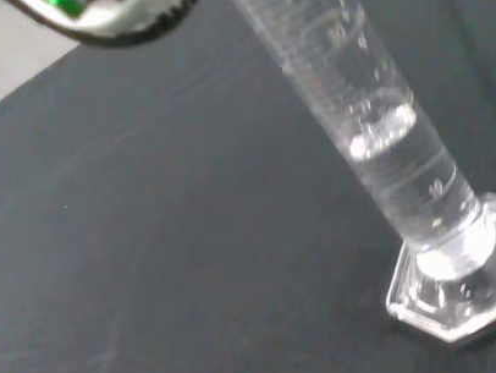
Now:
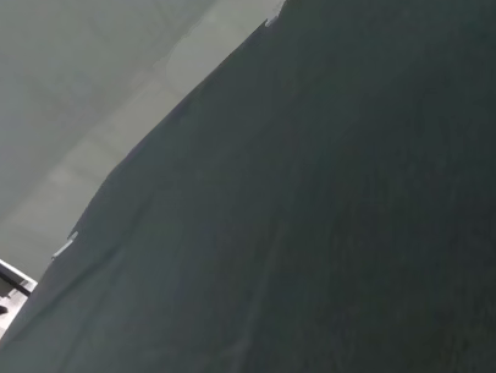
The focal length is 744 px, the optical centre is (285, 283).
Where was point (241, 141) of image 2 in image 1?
[85, 158]
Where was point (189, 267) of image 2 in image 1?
[43, 277]
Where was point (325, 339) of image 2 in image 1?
[186, 354]
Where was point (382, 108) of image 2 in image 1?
[225, 161]
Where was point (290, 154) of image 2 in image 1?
[139, 184]
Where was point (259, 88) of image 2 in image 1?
[99, 107]
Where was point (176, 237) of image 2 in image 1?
[22, 245]
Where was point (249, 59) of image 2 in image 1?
[84, 70]
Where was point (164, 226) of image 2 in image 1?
[5, 231]
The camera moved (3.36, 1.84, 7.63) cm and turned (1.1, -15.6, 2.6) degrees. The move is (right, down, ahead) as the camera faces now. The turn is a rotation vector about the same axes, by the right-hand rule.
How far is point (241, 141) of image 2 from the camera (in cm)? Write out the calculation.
In image 1: (85, 158)
Lens distortion: small
With the camera's turn undone = (85, 158) rotated by (-1.1, 15.6, -2.6) degrees = (288, 181)
Disparity in x = 288 - 241 = 47 px
Pixels from centre = 288 - 285 = 3 px
Depth = (focal length · move right - pixels from centre · move ahead) / disparity = (744 · 3.36 - 3 · 7.63) / 47 = (2499.84 - 22.89) / 47 = 2476.95 / 47 = 52.7 cm
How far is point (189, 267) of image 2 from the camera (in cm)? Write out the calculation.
In image 1: (43, 277)
Lens distortion: small
With the camera's turn undone = (43, 277) rotated by (-1.1, 15.6, -2.6) degrees = (254, 297)
Disparity in x = 254 - 189 = 65 px
Pixels from centre = 254 - 285 = -31 px
Depth = (focal length · move right - pixels from centre · move ahead) / disparity = (744 · 3.36 - (-31) · 7.63) / 65 = (2499.84 - (-236.53)) / 65 = 2736.37 / 65 = 42.1 cm
